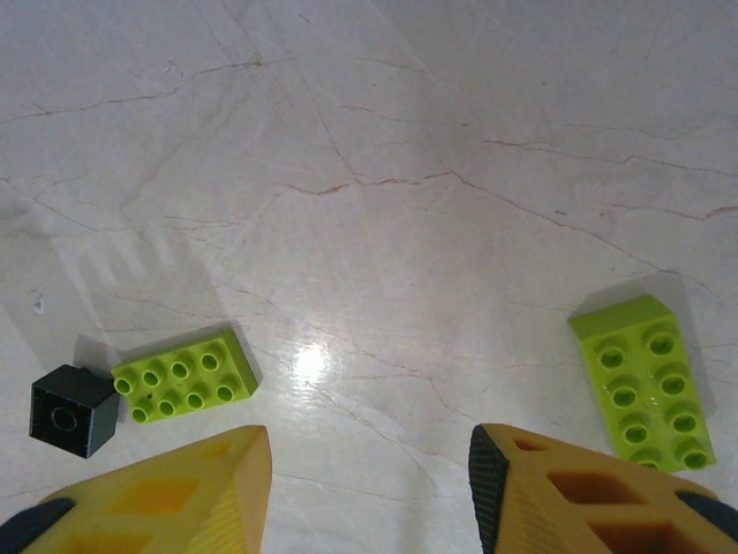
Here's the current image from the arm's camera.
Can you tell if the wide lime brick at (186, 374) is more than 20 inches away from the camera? nope
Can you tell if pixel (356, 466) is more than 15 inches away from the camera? nope
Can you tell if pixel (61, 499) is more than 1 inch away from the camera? yep
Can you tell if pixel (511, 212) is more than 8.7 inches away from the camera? nope
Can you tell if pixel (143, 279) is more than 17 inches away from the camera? nope
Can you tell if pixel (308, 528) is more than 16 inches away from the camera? nope
